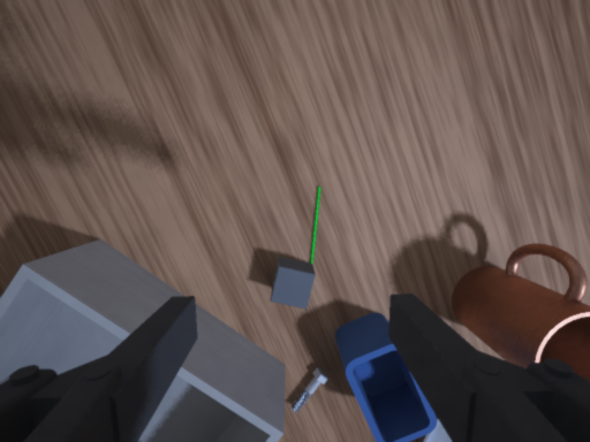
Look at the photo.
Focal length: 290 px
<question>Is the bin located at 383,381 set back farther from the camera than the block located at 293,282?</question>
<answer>Yes.</answer>
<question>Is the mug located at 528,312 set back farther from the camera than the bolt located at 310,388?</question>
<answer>No.</answer>
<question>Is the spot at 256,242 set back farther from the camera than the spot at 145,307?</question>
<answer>Yes.</answer>
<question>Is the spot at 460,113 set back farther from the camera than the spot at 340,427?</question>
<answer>No.</answer>
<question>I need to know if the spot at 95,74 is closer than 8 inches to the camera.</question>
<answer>No.</answer>
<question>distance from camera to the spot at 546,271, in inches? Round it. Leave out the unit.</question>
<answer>12</answer>
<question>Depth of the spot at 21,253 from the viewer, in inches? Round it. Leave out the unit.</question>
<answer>12</answer>
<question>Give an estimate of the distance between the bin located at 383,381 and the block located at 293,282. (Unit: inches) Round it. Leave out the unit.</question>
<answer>7</answer>
